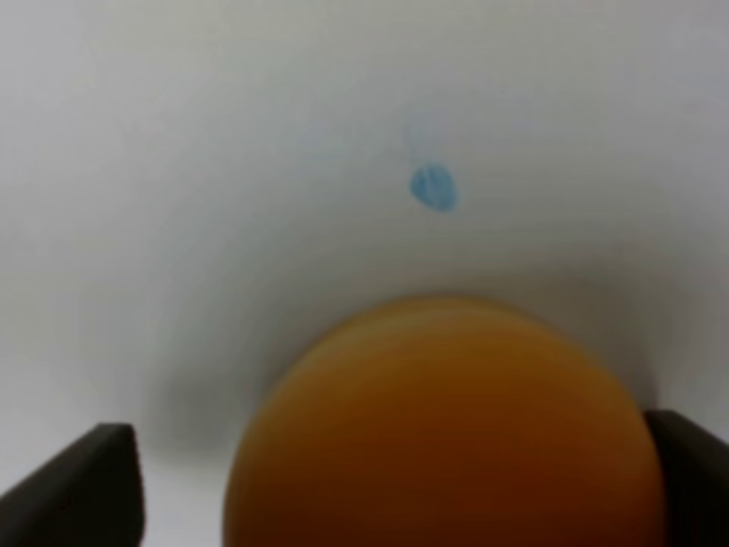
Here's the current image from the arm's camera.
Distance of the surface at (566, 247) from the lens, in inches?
Maybe 4.8 in.
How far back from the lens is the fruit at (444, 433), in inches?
I'd say 3.8 in.
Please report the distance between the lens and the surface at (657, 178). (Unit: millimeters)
The depth is 116 mm.
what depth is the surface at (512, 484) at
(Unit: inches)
Close to 3.7 in.
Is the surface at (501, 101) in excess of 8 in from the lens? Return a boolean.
false
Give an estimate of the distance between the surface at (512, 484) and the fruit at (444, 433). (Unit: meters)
It comes to 0.011 m.
